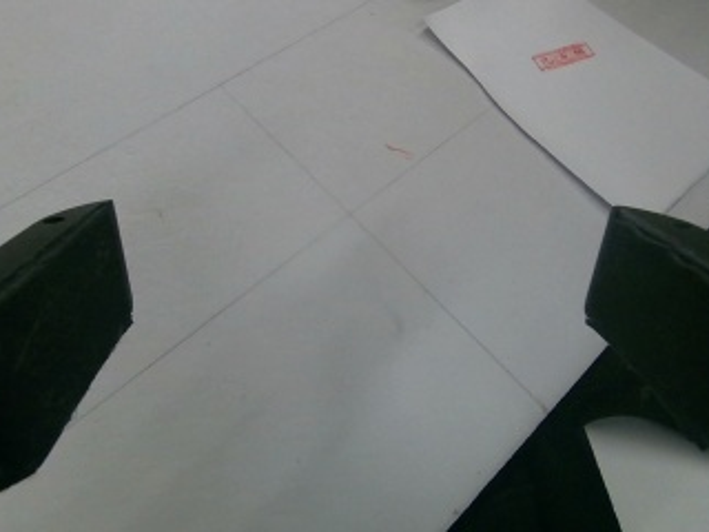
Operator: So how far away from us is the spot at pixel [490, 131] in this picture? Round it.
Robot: Approximately 23 cm.
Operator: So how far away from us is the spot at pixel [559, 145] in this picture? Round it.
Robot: Approximately 23 cm.
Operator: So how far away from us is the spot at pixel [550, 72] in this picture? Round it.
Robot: Approximately 25 cm.
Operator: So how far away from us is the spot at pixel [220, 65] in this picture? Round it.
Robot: Approximately 23 cm.
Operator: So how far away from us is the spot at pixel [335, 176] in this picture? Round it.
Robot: Approximately 21 cm.
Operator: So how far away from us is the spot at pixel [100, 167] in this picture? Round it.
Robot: Approximately 20 cm.
